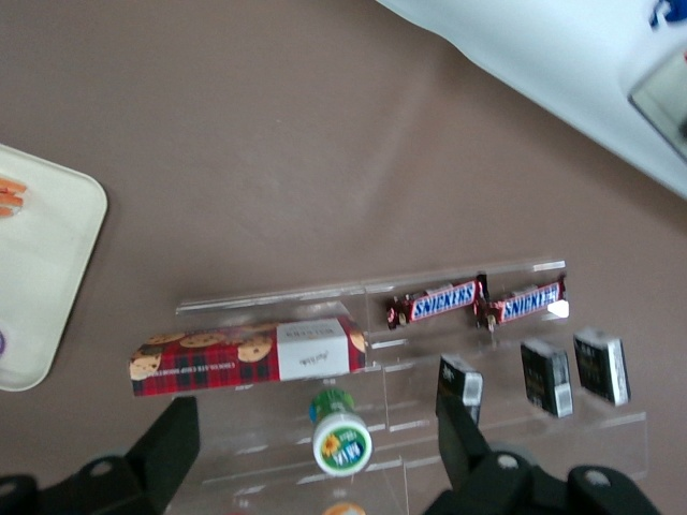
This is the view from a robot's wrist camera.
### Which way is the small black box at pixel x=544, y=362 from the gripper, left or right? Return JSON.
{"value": "right"}

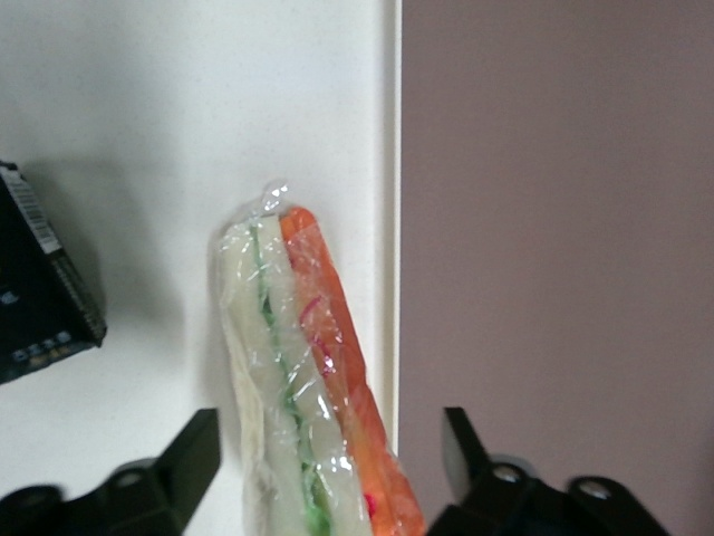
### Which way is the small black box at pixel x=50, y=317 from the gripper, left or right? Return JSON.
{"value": "left"}

